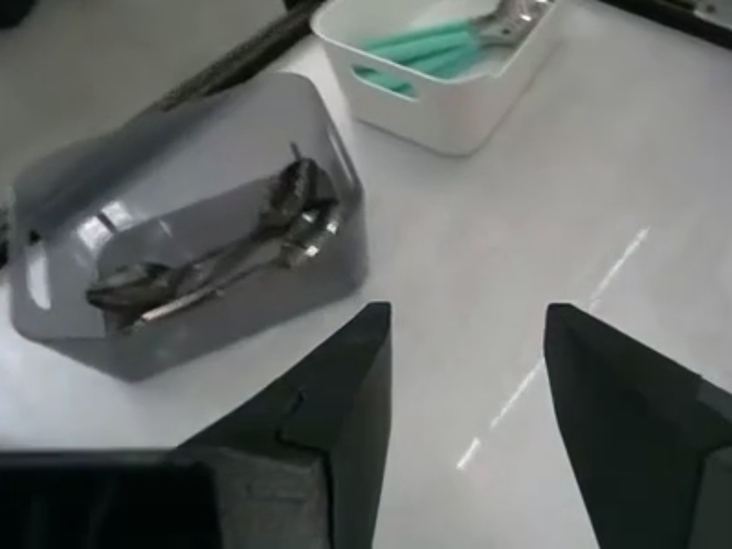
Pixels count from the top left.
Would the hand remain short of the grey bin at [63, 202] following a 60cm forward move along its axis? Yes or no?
no
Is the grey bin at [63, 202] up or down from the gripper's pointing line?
down
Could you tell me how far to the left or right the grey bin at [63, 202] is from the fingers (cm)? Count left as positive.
26.1
